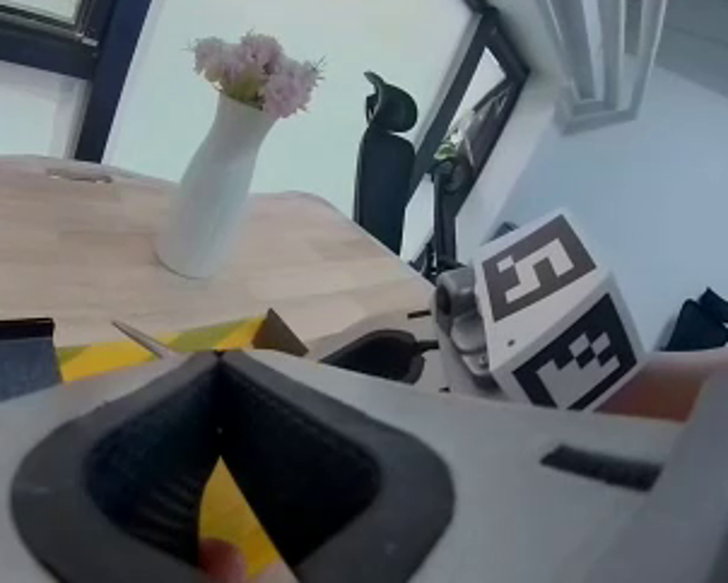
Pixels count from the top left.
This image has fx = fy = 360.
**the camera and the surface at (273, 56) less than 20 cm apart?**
No

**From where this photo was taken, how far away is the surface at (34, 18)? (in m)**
0.455 m

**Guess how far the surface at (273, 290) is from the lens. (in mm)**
536 mm

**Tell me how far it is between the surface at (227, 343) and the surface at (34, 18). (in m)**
0.935 m

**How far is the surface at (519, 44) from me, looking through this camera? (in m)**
2.028 m

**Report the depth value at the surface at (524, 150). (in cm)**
258.9 cm

